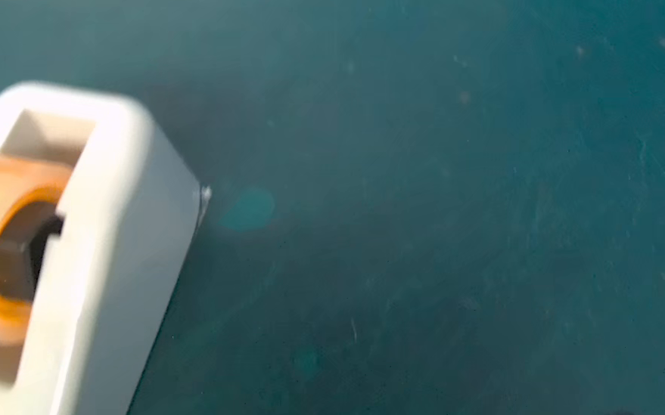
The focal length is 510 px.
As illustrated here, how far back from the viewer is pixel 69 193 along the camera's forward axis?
5.35 inches

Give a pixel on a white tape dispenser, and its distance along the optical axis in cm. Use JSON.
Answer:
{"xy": [20, 321], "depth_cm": 12.7}

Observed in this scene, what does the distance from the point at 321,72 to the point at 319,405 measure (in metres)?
0.129

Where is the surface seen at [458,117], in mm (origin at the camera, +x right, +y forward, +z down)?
(54, 215, -36)

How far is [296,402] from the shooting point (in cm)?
16.4

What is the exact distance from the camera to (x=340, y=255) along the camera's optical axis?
0.611 ft

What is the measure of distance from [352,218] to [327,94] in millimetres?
57

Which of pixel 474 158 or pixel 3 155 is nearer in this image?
pixel 3 155

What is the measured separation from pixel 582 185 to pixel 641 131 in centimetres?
4.1

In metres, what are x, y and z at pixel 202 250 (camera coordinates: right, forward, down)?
(-0.047, 0.185, 0.014)

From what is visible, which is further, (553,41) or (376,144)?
(553,41)

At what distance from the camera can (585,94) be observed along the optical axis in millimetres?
223

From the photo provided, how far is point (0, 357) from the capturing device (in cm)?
12.9

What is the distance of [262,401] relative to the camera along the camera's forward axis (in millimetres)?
164

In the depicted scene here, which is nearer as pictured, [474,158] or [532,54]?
[474,158]

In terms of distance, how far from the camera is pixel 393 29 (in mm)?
237

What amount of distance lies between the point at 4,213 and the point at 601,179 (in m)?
0.205

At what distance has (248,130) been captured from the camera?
0.208 m
